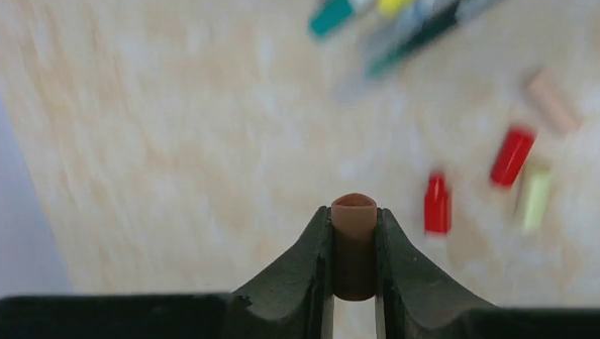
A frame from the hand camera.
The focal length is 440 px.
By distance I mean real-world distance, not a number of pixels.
Q1. How far do you reckon the spot at pixel x=408, y=311 is from the spot at pixel x=318, y=49?
A1. Approx. 20.4 cm.

Q2. How far do you reckon the spot at pixel x=368, y=272 is from the spot at pixel x=593, y=105?
A2. Approx. 13.8 cm.

Q3. How far do you reckon the spot at pixel x=368, y=202 is from the spot at pixel x=575, y=189?
A3. Approx. 12.9 cm.

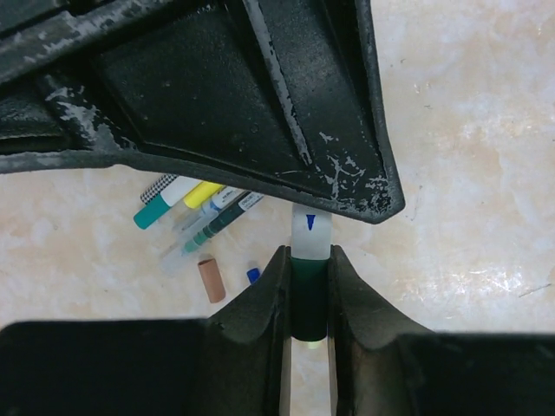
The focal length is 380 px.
Q4. How far do you reckon the spot at pixel x=532, y=143 is from the spot at pixel x=145, y=254?
A4. Approx. 27.2 cm.

Q5. How far do you reckon the spot at pixel x=86, y=316 is from the spot at pixel x=1, y=284?
A5. Approx. 8.4 cm.

Q6. How far do you reckon the spot at pixel x=348, y=26 is from the spot at pixel x=85, y=207?
A6. Approx. 27.2 cm.

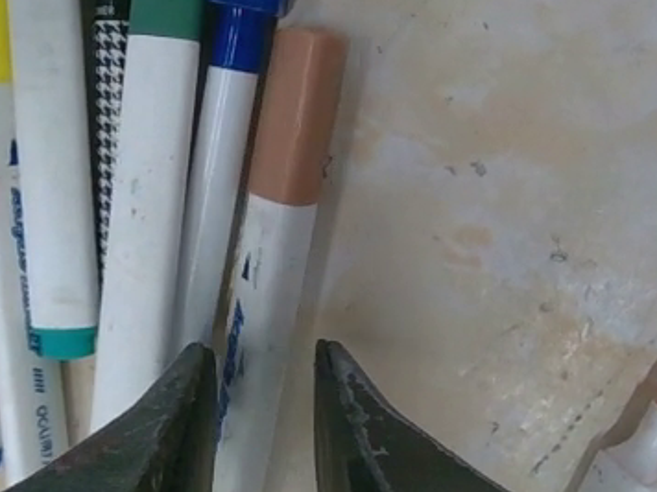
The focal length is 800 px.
Q7. How far do you reckon the spot at pixel x=8, y=430 is from the spot at pixel x=539, y=454?
A7. Approx. 10.5 cm.

Q8. How far do you reckon the spot at pixel x=347, y=37 is from the spot at pixel x=334, y=201?
A8. Approx. 3.0 cm.

Q9. How far do you reckon the spot at pixel x=253, y=21 is from the spot at pixel x=523, y=426?
A9. Approx. 9.1 cm.

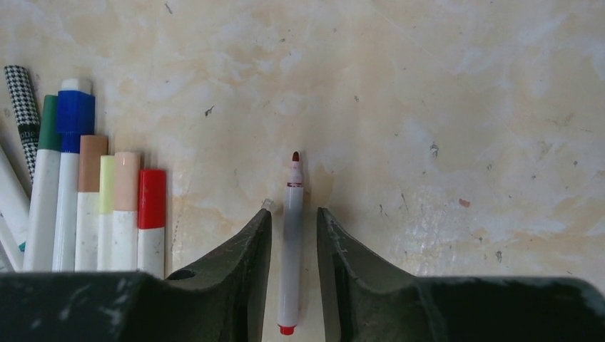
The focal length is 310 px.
Q10. How far do you reckon the spot at pixel x=13, y=172 is from the spot at pixel x=417, y=257?
A10. Approx. 22.4 cm.

Q11. How far do you reckon the spot at pixel x=407, y=203 is from the spot at pixel x=158, y=99?
A11. Approx. 14.0 cm.

Q12. How far do you reckon the spot at pixel x=81, y=104 is from the spot at pixel x=534, y=254?
A12. Approx. 23.7 cm.

